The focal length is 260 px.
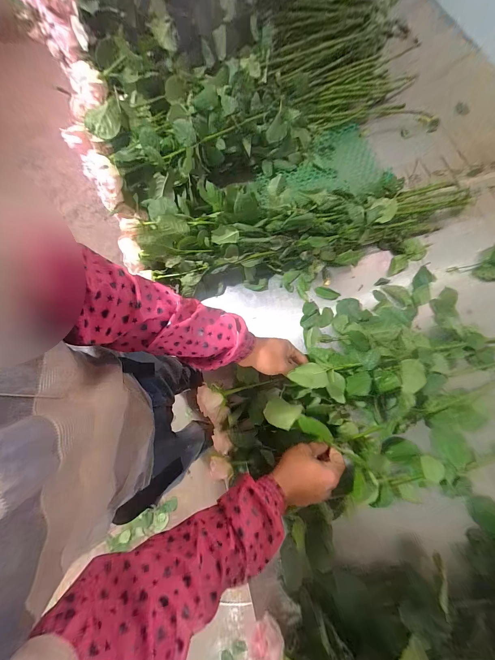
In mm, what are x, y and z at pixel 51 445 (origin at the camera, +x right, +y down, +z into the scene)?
(-161, 94, 210)

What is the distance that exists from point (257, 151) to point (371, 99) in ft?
1.100

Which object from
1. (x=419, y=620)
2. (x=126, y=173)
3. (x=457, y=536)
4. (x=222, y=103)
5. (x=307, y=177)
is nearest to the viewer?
(x=419, y=620)

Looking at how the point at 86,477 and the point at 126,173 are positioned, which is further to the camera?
the point at 126,173

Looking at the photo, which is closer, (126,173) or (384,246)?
(126,173)

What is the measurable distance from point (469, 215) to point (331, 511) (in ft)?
2.228

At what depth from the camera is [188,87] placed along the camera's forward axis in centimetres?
57.0

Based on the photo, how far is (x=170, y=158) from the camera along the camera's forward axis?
53.6 cm

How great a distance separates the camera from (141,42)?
0.510 m

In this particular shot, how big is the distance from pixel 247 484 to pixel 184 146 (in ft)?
2.093

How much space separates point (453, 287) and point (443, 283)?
1.9 centimetres

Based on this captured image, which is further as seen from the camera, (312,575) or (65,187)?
(65,187)

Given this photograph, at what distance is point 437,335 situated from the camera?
49.7 cm

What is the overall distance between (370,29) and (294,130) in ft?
1.258

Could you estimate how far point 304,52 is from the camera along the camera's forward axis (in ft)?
2.042

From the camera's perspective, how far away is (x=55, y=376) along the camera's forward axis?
25.6cm

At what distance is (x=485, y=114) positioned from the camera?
0.669 m

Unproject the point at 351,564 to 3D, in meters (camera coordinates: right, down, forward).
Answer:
(0.175, 0.392, 0.428)

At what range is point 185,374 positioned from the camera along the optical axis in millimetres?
1115

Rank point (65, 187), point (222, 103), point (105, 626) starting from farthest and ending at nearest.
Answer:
1. point (65, 187)
2. point (222, 103)
3. point (105, 626)

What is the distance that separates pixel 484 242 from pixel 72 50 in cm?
95.4

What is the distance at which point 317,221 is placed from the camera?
523 mm

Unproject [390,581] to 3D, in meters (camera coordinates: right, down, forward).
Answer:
(0.223, 0.392, 0.400)
